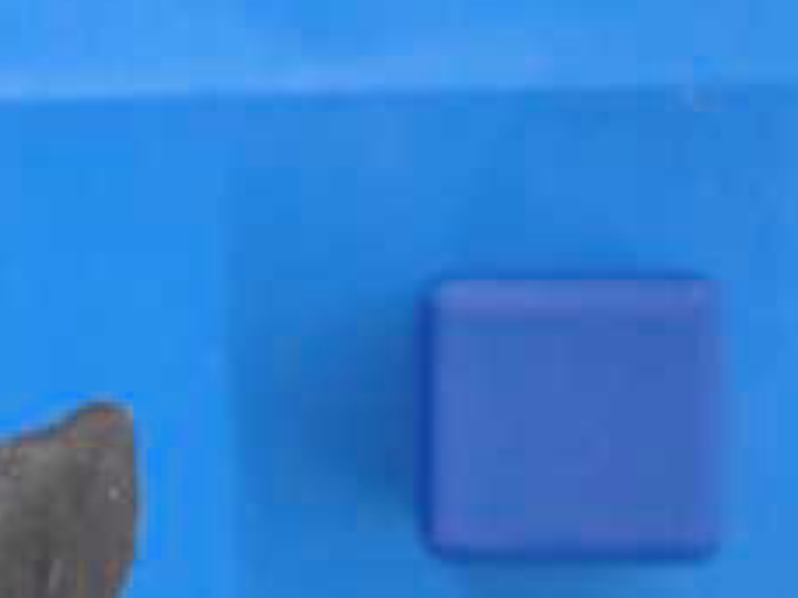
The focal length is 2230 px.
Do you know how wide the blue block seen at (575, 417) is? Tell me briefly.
Somewhere near 0.040 metres.

